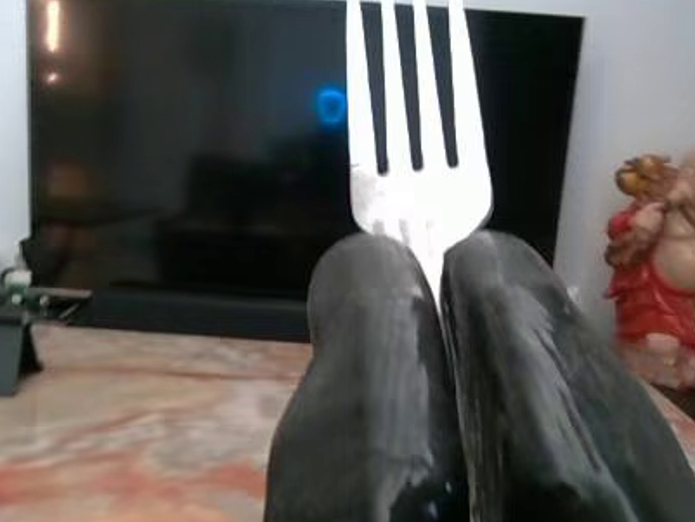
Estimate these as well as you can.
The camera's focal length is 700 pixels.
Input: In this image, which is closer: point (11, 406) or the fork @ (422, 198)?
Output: The fork @ (422, 198).
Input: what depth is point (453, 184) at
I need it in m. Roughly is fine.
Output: Approx. 0.12 m.
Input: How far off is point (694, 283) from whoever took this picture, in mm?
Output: Approx. 1292 mm.
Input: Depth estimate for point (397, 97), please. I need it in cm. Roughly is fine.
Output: Approx. 13 cm.
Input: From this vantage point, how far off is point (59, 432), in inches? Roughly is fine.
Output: Approx. 22 in.
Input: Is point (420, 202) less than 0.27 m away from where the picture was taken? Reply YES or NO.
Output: YES.
